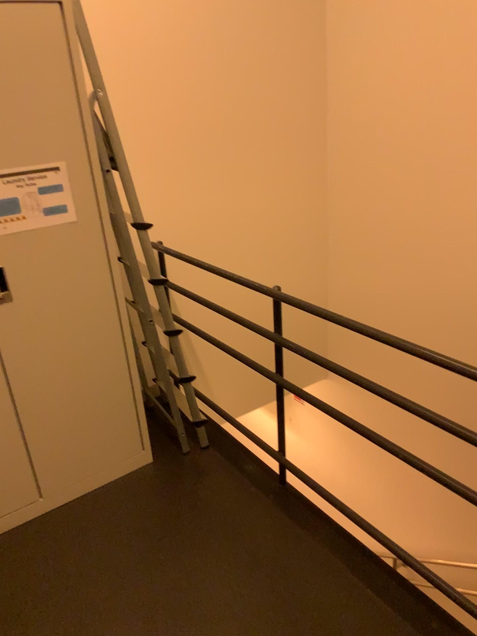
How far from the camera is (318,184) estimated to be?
3277 mm

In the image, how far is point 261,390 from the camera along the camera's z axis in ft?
11.7

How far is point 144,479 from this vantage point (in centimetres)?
234

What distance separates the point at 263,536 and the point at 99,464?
79 cm

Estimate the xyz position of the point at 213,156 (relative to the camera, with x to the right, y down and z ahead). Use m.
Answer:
(-0.13, -0.82, 2.80)

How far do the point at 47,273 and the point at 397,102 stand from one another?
193 centimetres

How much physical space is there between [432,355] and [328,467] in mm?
2813

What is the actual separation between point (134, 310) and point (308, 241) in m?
1.40

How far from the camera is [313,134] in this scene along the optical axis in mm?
3146

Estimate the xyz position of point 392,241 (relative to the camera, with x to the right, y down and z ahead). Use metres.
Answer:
(0.87, -0.39, 2.96)

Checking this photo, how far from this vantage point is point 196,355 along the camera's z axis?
3154 millimetres

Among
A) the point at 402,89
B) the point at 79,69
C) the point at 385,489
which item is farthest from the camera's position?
the point at 385,489

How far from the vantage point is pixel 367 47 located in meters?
2.76

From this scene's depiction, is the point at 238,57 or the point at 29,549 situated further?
the point at 238,57

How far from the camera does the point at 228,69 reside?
8.85ft

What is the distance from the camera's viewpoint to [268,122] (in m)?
2.93

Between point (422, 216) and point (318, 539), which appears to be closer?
point (318, 539)

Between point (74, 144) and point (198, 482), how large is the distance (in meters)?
1.46

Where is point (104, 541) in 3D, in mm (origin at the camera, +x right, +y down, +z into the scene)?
(-509, 882, 2020)

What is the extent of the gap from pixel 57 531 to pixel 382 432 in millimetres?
1880

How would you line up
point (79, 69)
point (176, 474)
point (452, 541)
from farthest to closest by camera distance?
1. point (452, 541)
2. point (176, 474)
3. point (79, 69)

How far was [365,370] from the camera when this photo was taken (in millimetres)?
3320
